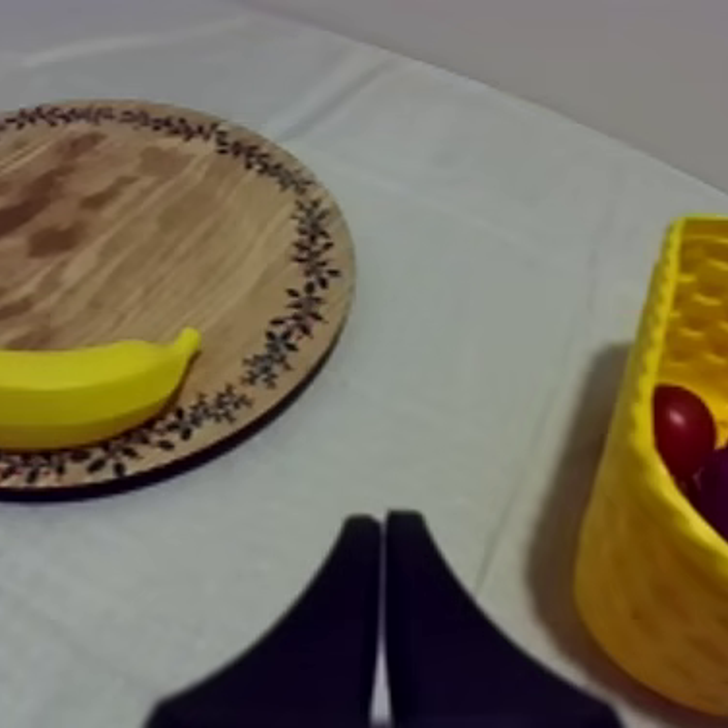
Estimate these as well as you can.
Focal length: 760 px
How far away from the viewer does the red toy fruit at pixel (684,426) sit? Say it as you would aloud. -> thirty-three centimetres
